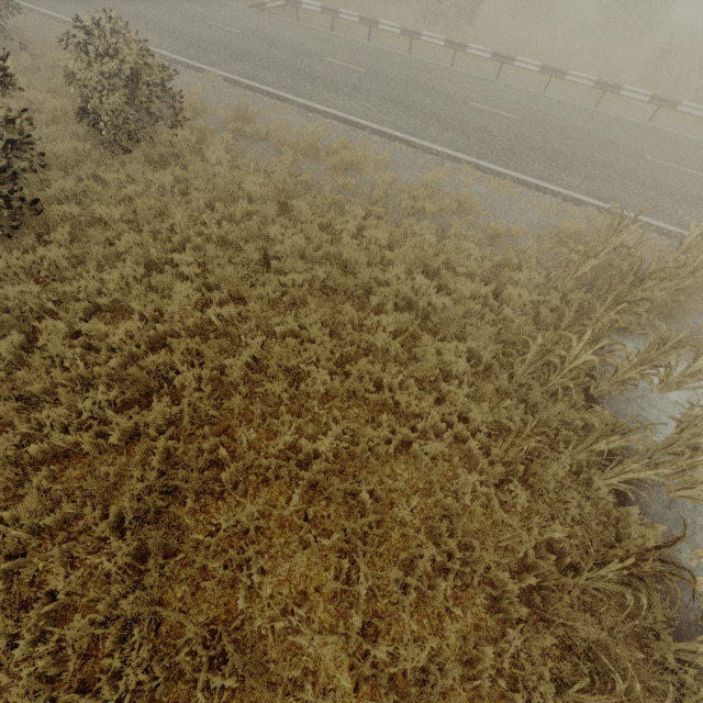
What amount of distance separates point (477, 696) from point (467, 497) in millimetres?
1969

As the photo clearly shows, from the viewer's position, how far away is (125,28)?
7621mm

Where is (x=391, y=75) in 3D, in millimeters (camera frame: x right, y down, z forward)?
(1494, -10291, 13094)

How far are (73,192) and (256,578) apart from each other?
842 cm

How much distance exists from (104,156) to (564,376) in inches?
408

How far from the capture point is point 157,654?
3686 mm

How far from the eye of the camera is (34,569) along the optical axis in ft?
13.1

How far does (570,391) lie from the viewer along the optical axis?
5652mm

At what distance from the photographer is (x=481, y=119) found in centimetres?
1152

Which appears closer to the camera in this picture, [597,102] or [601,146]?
[601,146]

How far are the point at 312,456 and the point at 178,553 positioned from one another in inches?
75.7

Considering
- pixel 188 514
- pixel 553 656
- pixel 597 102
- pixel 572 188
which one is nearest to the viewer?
pixel 553 656

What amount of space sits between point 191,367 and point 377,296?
345 centimetres

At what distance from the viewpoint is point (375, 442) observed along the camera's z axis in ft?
15.9

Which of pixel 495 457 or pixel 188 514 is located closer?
pixel 188 514

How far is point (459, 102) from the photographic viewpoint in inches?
478

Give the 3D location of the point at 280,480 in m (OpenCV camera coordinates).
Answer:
(-0.97, 1.77, 4.81)

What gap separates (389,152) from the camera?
10188 mm

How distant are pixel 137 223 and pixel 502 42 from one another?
20.8 m

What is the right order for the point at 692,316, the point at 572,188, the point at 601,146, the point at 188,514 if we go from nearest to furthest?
the point at 188,514, the point at 692,316, the point at 572,188, the point at 601,146

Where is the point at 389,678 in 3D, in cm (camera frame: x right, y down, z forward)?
(40, 348, 375)

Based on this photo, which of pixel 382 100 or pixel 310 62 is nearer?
pixel 382 100

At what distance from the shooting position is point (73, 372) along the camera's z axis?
5.12 m
